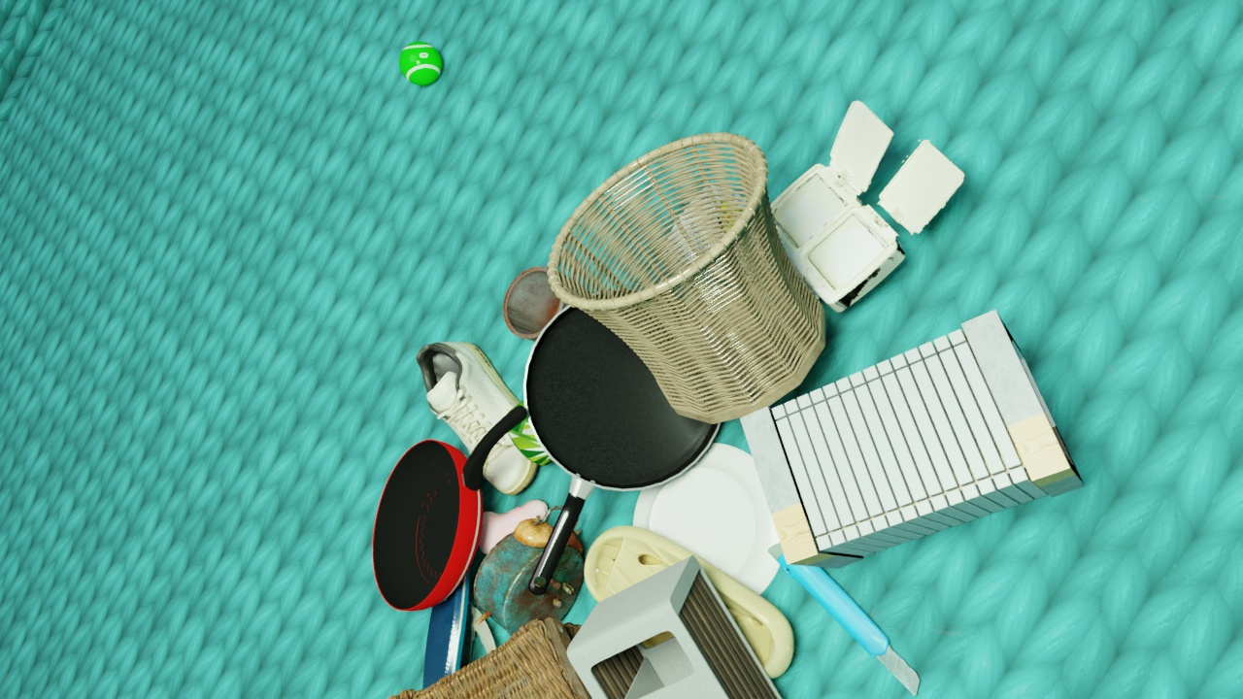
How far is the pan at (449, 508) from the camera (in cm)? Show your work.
Edge pixels: (508, 411), (433, 606)
Real size across the line of sight ≈ 25.1 cm
Apparent size = √((508 - 433)² + (606 - 411)²) = 209 px
Focal length ≈ 890 px
Depth = focal length · real size / apparent size = 890 · 25.1 / 209 = 106.9 cm
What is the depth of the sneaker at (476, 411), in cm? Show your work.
Edge pixels: (427, 344), (528, 486)
Real size across the line of sight ≈ 22.4 cm
Apparent size = √((528 - 427)² + (486 - 344)²) = 174 px
Depth = focal length · real size / apparent size = 890 · 22.4 / 174 = 114.6 cm
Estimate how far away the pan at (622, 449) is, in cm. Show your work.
Edge pixels: (543, 329), (543, 592)
Real size across the line of sight ≈ 29.4 cm
Apparent size = 592 - 329 = 263 px
Depth = focal length · real size / apparent size = 890 · 29.4 / 263 = 99.5 cm
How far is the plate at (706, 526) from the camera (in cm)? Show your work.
Edge pixels: (639, 494), (778, 571)
Real size across the line of sight ≈ 17.6 cm
Apparent size = √((778 - 639)² + (571 - 494)²) = 159 px
Depth = focal length · real size / apparent size = 890 · 17.6 / 159 = 98.5 cm
